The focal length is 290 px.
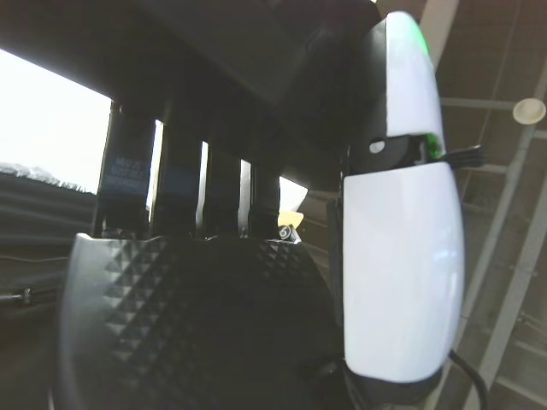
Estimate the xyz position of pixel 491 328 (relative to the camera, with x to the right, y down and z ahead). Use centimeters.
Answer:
(148.8, 73.3, 197.7)

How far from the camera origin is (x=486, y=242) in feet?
6.227

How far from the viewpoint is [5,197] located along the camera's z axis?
0.288 meters

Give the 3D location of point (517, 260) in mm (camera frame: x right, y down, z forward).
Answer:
(1616, 244, 1911)

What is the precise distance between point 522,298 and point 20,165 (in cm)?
252.4

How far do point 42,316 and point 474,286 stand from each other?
2.299 meters

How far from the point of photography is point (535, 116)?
1.683 metres

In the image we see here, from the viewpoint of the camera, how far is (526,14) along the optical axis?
2.145 m

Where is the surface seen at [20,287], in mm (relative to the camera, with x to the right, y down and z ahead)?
(-413, 98, 433)

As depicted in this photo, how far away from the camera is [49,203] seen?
1.072 feet

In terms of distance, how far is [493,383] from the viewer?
2020 millimetres

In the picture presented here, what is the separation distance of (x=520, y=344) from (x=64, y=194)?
9.032 ft

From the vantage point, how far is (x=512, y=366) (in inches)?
79.00

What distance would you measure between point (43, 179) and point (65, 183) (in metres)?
0.022

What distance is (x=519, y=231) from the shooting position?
76.82 inches

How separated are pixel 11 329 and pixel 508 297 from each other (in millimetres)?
2485

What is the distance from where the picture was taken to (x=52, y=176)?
0.311 m

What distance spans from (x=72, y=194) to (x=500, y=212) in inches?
88.74
